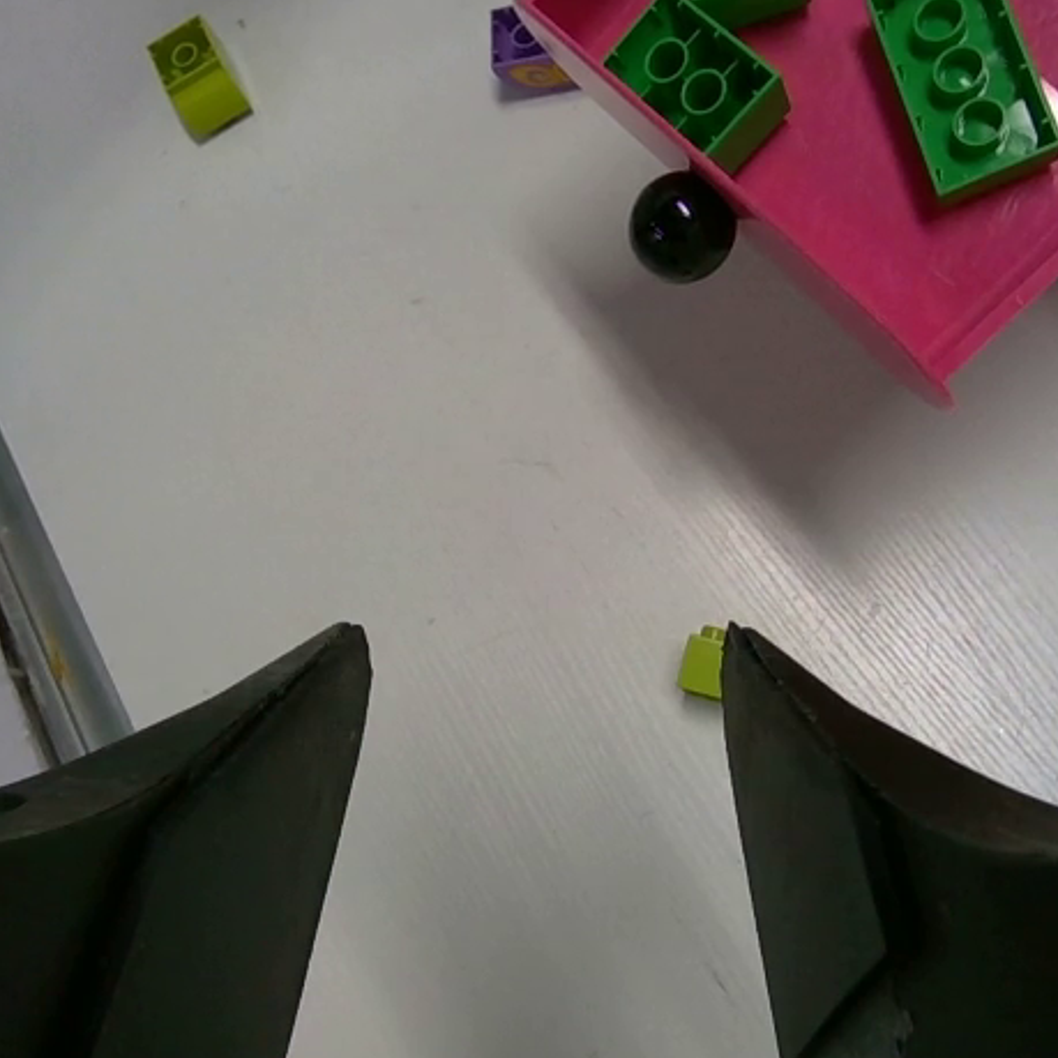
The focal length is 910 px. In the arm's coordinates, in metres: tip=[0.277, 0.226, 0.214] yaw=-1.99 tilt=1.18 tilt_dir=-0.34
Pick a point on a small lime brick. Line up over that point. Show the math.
Small lime brick: pixel (704, 662)
Going straight down, the gripper lands at: (663, 739)
Gap right in the picture: about 0.017 m
Gap up in the picture: about 0.024 m
Picture right, in the arm's axes = (cos(yaw), sin(yaw)) = (cos(-1.99), sin(-1.99)) = (-0.407, -0.913)
Picture up, in the arm's axes = (-sin(yaw), cos(yaw)) = (0.913, -0.407)
Move = gap right * picture right + gap up * picture up = 0.017 * (-0.407, -0.913) + 0.024 * (0.913, -0.407) = (0.015, -0.025) m
Target = tip + move = (0.277, 0.226) + (0.015, -0.025) = (0.292, 0.201) m
Distance to move = sqrt(0.015^2 + (-0.025)^2) = 0.029 m
Lined up already (within 0.02 m)? 0.029 >= 0.02, so no
